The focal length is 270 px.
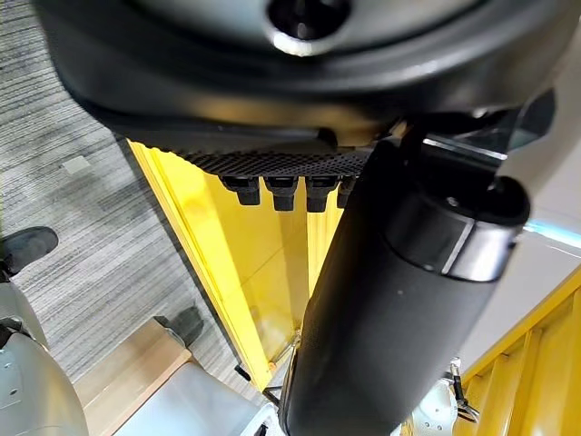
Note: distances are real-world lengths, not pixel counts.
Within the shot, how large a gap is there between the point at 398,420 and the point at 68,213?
0.777m

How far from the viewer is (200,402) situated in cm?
70.4

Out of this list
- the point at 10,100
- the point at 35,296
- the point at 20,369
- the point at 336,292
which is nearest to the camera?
the point at 336,292

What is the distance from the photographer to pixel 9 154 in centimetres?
50.5

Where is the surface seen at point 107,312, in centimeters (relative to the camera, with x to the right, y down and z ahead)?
(-54.3, 23.3, 76.3)

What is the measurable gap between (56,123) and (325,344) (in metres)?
0.723

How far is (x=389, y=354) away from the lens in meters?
0.068

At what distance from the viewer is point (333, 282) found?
6.9 cm

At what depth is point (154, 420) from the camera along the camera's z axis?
0.683 meters

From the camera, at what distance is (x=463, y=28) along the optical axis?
4.0 centimetres

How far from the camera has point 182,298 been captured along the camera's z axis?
3.028ft

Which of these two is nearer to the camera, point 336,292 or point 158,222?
point 336,292

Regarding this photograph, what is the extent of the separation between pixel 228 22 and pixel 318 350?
0.075 meters

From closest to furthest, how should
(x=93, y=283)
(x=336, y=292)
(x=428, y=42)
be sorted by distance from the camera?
(x=428, y=42)
(x=336, y=292)
(x=93, y=283)

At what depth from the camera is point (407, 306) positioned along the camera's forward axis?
6.1 cm

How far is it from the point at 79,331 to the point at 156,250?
283 millimetres

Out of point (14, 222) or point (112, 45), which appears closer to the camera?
point (112, 45)

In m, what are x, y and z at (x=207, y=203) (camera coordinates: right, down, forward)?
(-0.226, -0.060, 0.646)

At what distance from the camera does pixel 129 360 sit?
2.556ft

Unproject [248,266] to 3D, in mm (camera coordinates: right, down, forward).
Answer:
(-170, 117, 843)

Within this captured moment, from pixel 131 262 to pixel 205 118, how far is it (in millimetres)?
850

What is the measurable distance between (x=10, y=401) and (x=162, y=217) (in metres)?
0.567

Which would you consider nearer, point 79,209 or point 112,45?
point 112,45
